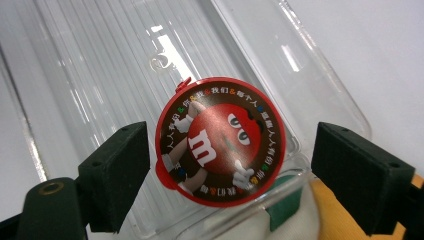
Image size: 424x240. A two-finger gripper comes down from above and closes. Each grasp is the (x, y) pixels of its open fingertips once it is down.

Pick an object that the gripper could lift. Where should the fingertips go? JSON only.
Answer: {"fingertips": [[161, 100], [274, 190]]}

